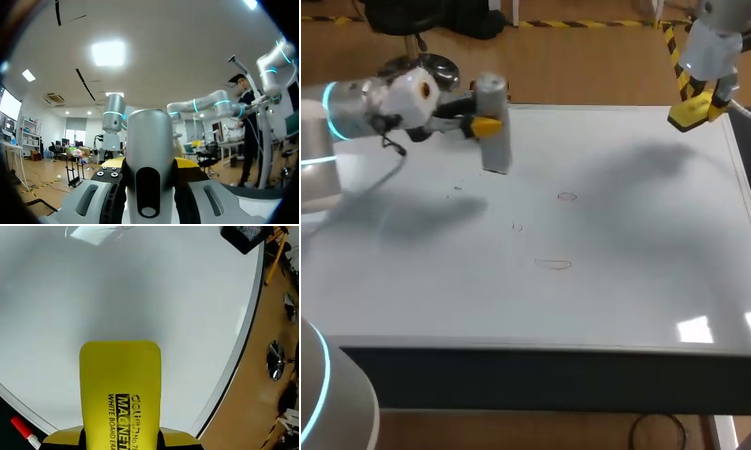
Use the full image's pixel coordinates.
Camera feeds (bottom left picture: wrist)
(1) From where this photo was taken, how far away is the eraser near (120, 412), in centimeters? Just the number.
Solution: 8.8
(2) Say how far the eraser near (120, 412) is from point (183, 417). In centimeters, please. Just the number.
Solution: 16.0
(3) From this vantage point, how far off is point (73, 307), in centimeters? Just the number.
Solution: 20.5
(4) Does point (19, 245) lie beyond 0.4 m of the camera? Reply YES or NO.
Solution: NO
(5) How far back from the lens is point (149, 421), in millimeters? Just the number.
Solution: 91
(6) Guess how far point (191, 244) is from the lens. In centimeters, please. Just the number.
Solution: 26.4
